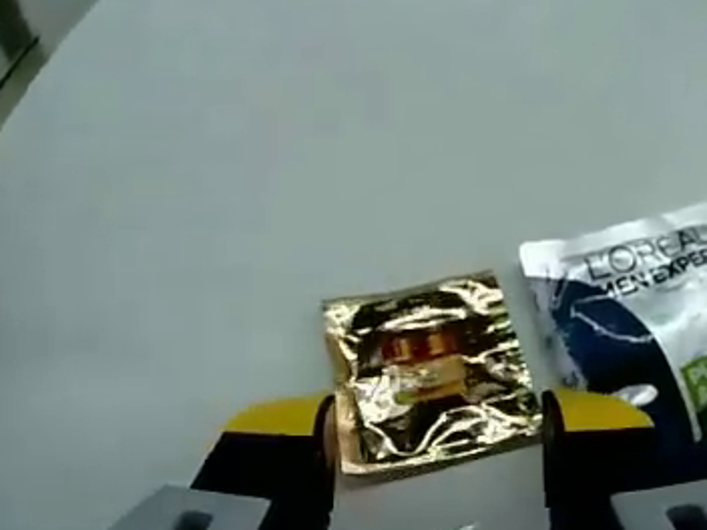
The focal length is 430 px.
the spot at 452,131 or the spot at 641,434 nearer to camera the spot at 641,434
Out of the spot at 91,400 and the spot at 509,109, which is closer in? the spot at 91,400
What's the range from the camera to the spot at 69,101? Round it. 28 cm
